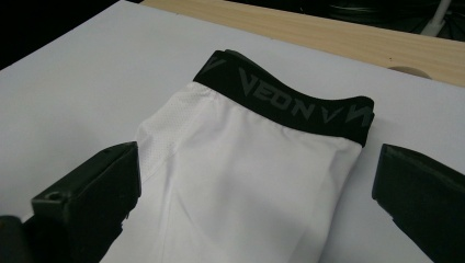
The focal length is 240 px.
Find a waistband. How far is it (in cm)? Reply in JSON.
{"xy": [291, 103], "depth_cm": 19.2}
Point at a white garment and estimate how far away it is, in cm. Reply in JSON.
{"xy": [241, 192], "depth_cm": 18.0}
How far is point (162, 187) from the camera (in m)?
0.198
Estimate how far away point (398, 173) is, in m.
0.075
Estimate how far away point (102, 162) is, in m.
0.070
